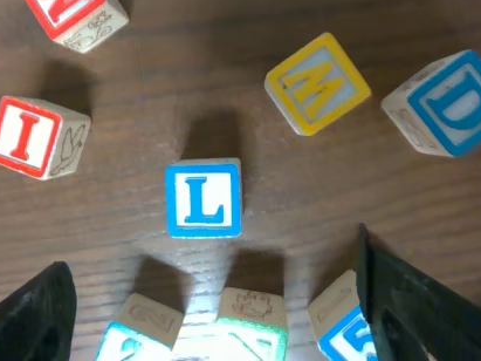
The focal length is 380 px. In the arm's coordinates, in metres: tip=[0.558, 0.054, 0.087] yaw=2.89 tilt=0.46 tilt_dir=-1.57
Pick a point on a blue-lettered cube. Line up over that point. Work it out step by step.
Blue-lettered cube: pixel (203, 179)
Going straight down, the gripper lands at: (223, 236)
Offset right in the picture ~ -0.008 m
Offset up in the picture ~ 0.023 m
Picture right, in the arm's axes = (cos(yaw), sin(yaw)) = (cos(2.89), sin(2.89)) = (-0.969, 0.249)
Picture up, in the arm's axes = (-sin(yaw), cos(yaw)) = (-0.249, -0.969)
Move = offset right * picture right + offset up * picture up = -0.008 * (-0.969, 0.249) + 0.023 * (-0.249, -0.969) = (0.002, -0.024) m
Target = tip + move = (0.558, 0.054) + (0.002, -0.024) = (0.560, 0.030) m
Distance to move = sqrt(0.002**2 + (-0.024)**2) = 0.024 m
Already lined up (within 0.02 m)? 0.024 >= 0.02, so no
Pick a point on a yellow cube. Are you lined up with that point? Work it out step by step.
Yellow cube: pixel (315, 84)
Going straight down, the gripper lands at: (223, 236)
Offset right in the picture ~ 0.035 m
Offset up in the picture ~ 0.061 m
Picture right, in the arm's axes = (cos(yaw), sin(yaw)) = (cos(2.89), sin(2.89)) = (-0.969, 0.249)
Picture up, in the arm's axes = (-sin(yaw), cos(yaw)) = (-0.249, -0.969)
Move = offset right * picture right + offset up * picture up = 0.035 * (-0.969, 0.249) + 0.061 * (-0.249, -0.969) = (-0.049, -0.050) m
Target = tip + move = (0.558, 0.054) + (-0.049, -0.050) = (0.509, 0.004) m
Distance to move = sqrt((-0.049)**2 + (-0.050)**2) = 0.070 m
Lined up (within 0.02 m)? 0.070 >= 0.02, so no
